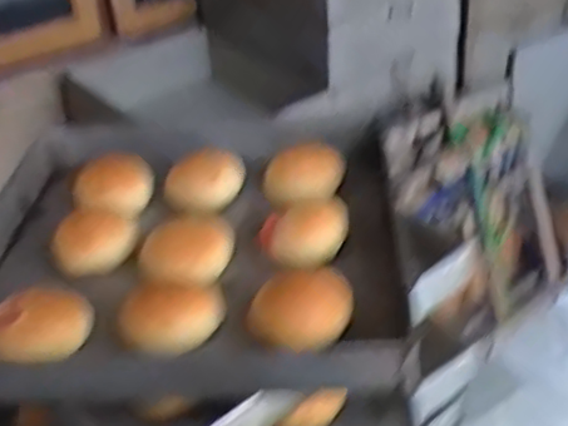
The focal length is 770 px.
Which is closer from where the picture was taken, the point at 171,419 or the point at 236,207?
the point at 171,419

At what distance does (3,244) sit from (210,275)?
25.1 cm

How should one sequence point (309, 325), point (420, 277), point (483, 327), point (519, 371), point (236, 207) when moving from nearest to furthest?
point (309, 325), point (420, 277), point (236, 207), point (519, 371), point (483, 327)

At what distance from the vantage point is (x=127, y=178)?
99.7 centimetres

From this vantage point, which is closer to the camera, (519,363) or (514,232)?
(519,363)

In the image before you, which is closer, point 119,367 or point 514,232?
point 119,367

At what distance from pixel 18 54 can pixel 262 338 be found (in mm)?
2082

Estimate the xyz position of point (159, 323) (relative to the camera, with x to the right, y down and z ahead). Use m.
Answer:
(-0.116, 0.103, 0.721)

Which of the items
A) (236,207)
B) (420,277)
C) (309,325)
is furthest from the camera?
(236,207)

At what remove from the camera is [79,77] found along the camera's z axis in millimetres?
2590

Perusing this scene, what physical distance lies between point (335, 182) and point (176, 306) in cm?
31.3

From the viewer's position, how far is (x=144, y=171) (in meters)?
1.00

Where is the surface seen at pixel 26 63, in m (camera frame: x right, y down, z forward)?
(-0.837, -0.488, 2.524)

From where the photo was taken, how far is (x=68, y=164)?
40.80 inches

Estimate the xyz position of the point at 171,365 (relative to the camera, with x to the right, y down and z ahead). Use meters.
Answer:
(-0.106, 0.143, 0.728)

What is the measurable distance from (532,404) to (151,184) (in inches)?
61.85

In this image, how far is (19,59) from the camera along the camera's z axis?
256.5 centimetres

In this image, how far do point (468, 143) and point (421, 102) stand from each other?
0.21 meters

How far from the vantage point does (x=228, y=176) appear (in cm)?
95.7

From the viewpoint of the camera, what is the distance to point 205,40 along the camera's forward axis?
282.0 cm

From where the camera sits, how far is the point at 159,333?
721mm

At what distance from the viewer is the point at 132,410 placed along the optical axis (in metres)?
0.72

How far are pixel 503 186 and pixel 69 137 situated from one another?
177.8 cm
